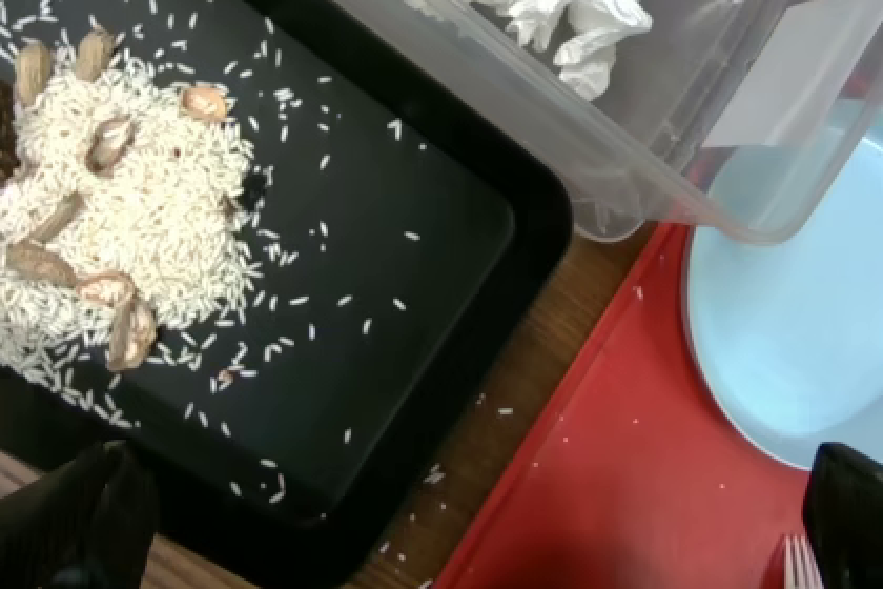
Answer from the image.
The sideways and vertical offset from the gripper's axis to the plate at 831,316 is 18.3 centimeters to the right and 12.1 centimeters down.
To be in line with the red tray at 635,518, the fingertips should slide 7.5 centimeters to the right.
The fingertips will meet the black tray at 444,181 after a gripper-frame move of 1.5 centimeters to the left, 3.7 centimeters down and 20.7 centimeters forward.
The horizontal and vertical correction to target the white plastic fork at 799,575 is 16.4 centimeters to the right and 23.6 centimeters down.
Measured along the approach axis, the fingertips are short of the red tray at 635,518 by 16.3 centimeters.
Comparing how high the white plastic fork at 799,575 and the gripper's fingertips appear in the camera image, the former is lower.
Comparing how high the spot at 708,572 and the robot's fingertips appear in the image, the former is lower.
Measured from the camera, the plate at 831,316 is 35.4 centimeters away.
